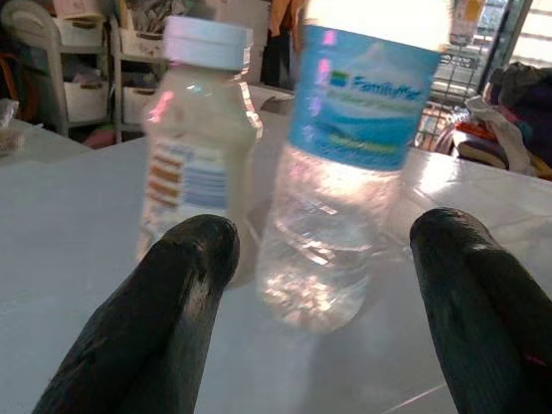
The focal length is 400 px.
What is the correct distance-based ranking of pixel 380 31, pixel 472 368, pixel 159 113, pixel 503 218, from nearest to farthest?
pixel 472 368, pixel 380 31, pixel 159 113, pixel 503 218

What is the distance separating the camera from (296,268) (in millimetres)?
210

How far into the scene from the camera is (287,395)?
0.172 m

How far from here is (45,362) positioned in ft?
0.542

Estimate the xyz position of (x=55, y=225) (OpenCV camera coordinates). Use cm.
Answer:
(-13.9, 1.1, 25.6)

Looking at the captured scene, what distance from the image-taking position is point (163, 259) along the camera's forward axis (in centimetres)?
7.4

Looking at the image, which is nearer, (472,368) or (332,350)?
(472,368)

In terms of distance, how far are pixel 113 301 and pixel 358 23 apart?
0.137 metres

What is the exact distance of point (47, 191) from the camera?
29.5 cm

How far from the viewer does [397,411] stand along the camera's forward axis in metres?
0.173

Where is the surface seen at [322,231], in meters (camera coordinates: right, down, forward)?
(0.023, 0.012, 0.194)

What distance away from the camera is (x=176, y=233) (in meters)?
0.085

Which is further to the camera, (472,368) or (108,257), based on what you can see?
(108,257)

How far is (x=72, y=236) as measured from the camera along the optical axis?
0.248m

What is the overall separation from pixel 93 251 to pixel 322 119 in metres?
0.155

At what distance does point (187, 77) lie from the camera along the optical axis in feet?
0.604

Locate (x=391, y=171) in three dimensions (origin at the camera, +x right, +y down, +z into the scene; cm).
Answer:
(5.1, -1.6, 17.6)

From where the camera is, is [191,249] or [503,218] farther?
[503,218]

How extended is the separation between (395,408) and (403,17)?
0.161m

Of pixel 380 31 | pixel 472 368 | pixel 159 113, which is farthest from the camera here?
pixel 159 113

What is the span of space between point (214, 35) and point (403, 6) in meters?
0.078

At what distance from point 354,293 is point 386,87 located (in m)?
0.103

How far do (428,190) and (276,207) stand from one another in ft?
1.015
